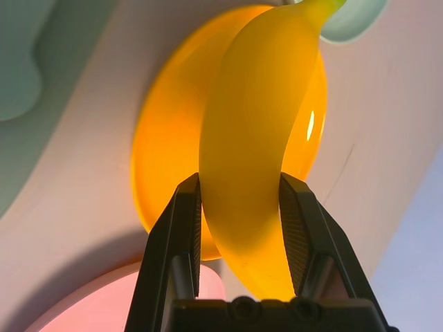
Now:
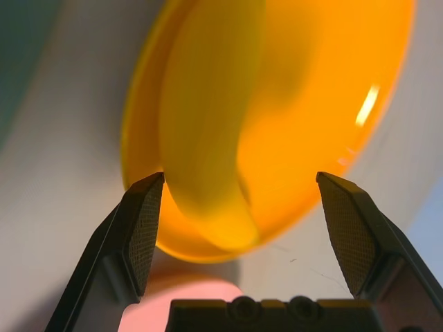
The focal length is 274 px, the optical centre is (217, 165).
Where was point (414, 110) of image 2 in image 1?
[377, 127]
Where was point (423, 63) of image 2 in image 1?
[380, 88]
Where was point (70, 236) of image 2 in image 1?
[80, 223]
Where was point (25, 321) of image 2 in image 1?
[41, 293]
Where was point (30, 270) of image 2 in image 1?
[48, 250]
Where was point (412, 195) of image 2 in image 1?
[387, 205]
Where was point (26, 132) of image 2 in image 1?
[54, 142]
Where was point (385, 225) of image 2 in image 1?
on the gripper
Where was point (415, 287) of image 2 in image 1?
on the gripper
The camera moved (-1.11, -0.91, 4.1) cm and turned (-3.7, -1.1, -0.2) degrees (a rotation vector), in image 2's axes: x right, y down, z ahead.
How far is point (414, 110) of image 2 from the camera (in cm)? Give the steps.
Same point in image 1: (377, 127)
Lens distortion: small
Corrected for the turn = (377, 127) rotated by (3.7, 1.1, 0.2) degrees = (386, 109)
Parallax in x = 386 - 414 = -28 px
Pixels from centre = 386 - 217 = 169 px
Depth = (focal length · move right - pixels from centre · move ahead) / parallax = (274 · (-1.11) - 169 · 4.1) / (-28) = (-304.14 - 692.9) / (-28) = -997.04 / (-28) = 35.6 cm
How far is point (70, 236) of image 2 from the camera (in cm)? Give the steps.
Same point in image 1: (80, 223)
Lens distortion: small
Corrected for the turn = (80, 223) rotated by (3.7, 1.1, 0.2) degrees = (88, 204)
Parallax in y = 204 - 236 = -32 px
Pixels from centre = 204 - 165 = 39 px
Depth = (focal length · move down - pixels from centre · move ahead) / parallax = (274 · (-0.91) - 39 · 4.1) / (-32) = (-249.34 - 159.9) / (-32) = -409.24 / (-32) = 12.8 cm
